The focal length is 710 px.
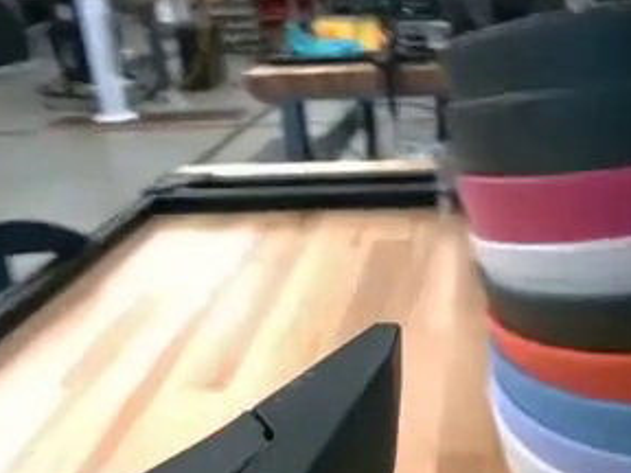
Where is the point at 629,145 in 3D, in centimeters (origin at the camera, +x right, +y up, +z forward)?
(8.5, 2.5, 18.0)

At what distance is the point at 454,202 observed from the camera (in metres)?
0.727

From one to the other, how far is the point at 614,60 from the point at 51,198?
13.732 ft

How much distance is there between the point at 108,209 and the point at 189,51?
2494 millimetres

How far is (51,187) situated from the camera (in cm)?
432.8

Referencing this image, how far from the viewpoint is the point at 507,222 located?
0.214 m

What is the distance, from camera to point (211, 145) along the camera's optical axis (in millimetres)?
4826

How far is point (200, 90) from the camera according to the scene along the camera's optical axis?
19.857 ft

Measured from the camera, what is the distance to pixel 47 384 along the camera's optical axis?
1.642ft

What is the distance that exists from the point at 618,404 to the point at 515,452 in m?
0.054

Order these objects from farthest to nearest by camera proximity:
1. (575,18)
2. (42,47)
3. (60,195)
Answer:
(42,47) > (60,195) > (575,18)

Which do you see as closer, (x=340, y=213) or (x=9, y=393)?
(x=9, y=393)

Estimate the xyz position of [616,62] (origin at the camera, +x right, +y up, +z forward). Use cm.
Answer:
(8.1, 4.7, 18.0)

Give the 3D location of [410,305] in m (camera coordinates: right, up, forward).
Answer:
(0.073, -0.052, 0.536)

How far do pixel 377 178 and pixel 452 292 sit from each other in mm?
274

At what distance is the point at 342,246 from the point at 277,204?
14.2 cm

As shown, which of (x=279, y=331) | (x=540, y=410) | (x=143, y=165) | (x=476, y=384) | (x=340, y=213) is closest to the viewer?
(x=540, y=410)

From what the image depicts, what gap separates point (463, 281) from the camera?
56.7cm

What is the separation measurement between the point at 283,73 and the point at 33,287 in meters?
1.270

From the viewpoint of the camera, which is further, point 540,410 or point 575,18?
point 540,410

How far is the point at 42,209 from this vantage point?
13.001ft

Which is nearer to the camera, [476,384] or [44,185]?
[476,384]

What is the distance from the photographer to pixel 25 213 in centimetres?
392.1
